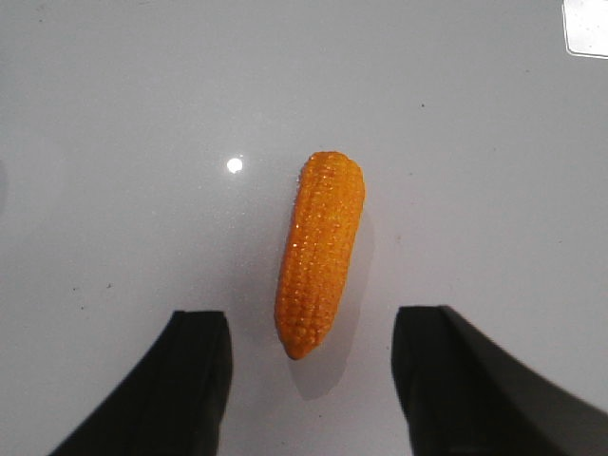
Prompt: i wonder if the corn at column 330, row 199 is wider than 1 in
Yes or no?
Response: yes

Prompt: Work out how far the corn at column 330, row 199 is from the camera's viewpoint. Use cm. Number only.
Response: 29.3

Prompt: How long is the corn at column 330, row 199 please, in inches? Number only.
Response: 5.3

